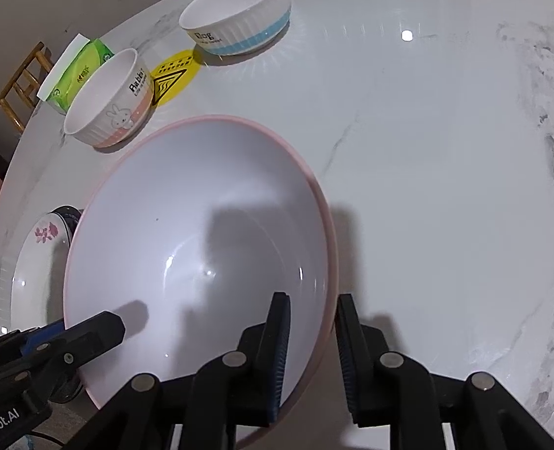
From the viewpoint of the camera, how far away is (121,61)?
0.918 ft

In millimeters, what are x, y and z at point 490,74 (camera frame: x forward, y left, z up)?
(173, -167, 122)

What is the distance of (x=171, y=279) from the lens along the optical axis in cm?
18.7

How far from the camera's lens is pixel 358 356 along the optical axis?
0.079 metres

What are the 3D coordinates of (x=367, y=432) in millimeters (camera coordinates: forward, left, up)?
(133, -47, -116)

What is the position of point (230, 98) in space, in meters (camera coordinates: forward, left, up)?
(0.257, 0.044, 0.115)

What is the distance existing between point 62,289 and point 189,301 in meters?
0.188

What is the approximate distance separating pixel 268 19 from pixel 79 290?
0.255 metres

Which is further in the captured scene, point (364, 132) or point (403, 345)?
point (364, 132)

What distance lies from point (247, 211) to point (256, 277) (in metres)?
0.038

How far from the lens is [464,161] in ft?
0.534

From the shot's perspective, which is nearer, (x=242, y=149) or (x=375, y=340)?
(x=375, y=340)

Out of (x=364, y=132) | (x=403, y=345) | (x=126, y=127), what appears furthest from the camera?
(x=126, y=127)

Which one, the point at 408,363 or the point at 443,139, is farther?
the point at 443,139

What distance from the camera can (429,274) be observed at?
151 millimetres

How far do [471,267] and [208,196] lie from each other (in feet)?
0.512

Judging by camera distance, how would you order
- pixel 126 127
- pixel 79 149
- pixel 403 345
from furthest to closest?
pixel 79 149, pixel 126 127, pixel 403 345

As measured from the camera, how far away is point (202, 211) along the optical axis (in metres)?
0.177

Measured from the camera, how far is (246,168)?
0.503 ft

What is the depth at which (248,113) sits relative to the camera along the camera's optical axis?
0.790 ft

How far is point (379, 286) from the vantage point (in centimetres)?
16.0

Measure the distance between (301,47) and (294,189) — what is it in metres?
0.191

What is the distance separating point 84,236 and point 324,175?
0.155 meters
